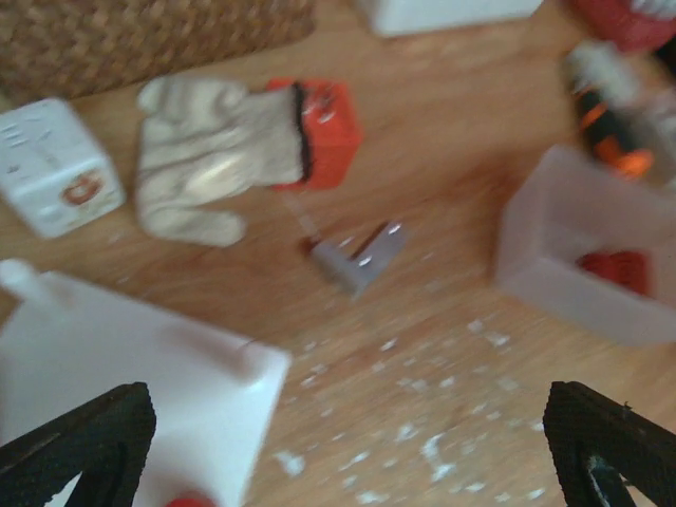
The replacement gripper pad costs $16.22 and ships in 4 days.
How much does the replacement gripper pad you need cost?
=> $16.22
Report the depth value at the counter at 444,349. Reply in plain English.
=> 303mm.
The pale glove at 211,158 is how far from the camera? Reply in plain English.
=> 268mm.
Does pixel 144,348 or pixel 432,119 sit farther from the camera? Reply in plain English.
=> Pixel 432,119 lies farther out.
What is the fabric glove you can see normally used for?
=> Protecting a hand
Estimate the real-world distance between the counter at 444,349 and the white block at 127,370. Reply in plain English.
=> 210mm
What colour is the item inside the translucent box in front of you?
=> Red
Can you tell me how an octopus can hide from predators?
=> An octopus can change its skin colour and texture to blend in with its surroundings.
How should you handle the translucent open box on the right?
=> Keep it upright, grip gently
